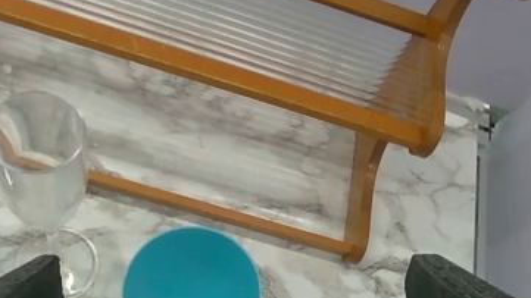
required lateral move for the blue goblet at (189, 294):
left
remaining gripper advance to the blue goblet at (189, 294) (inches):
5
